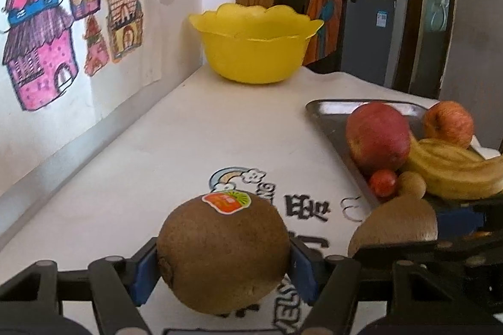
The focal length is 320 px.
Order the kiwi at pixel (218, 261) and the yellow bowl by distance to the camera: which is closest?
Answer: The kiwi.
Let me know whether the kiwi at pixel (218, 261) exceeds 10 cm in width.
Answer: No.
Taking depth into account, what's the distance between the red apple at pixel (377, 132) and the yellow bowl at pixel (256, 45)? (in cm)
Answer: 24.3 cm.
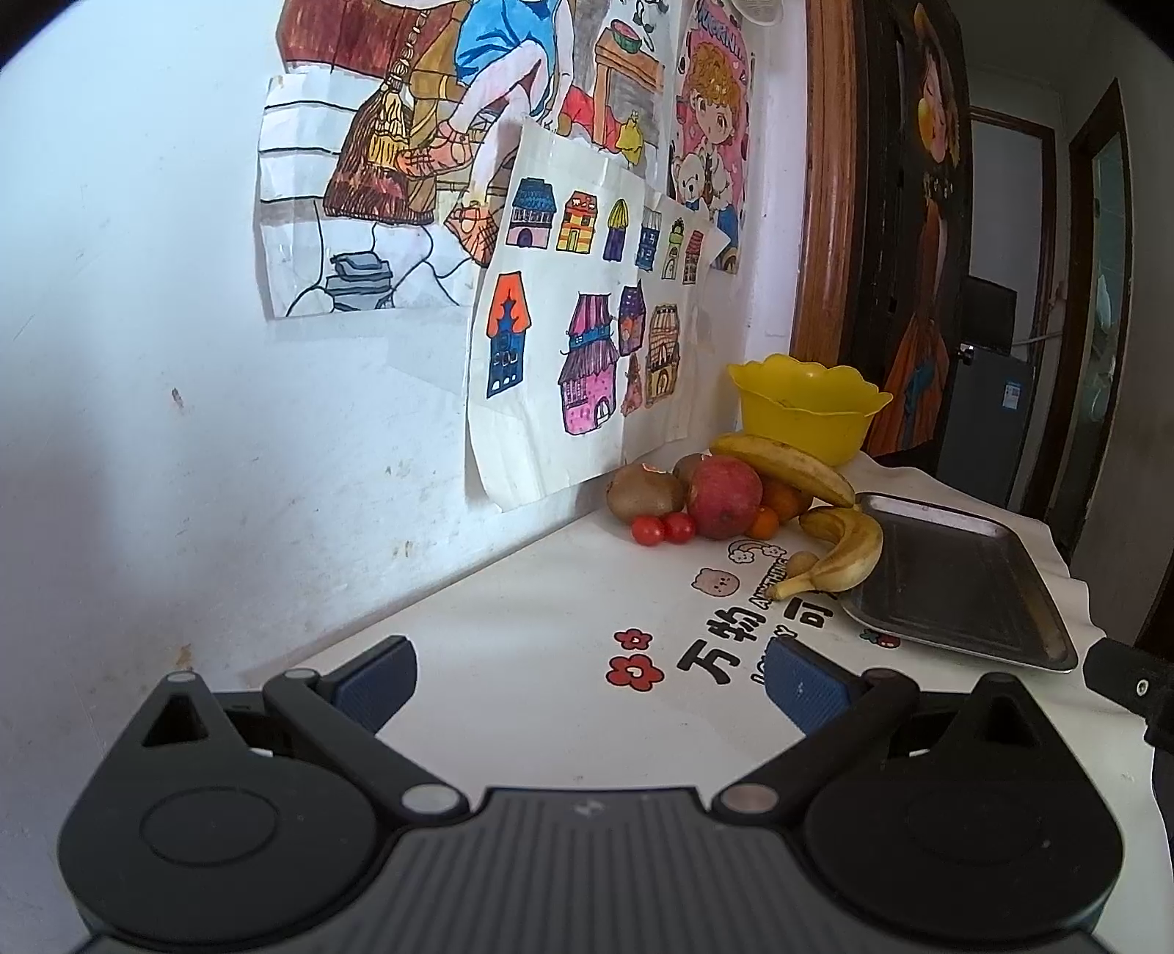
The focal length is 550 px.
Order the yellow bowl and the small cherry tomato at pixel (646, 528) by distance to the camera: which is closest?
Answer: The small cherry tomato.
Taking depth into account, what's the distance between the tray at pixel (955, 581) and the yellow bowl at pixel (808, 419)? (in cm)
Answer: 27.1 cm.
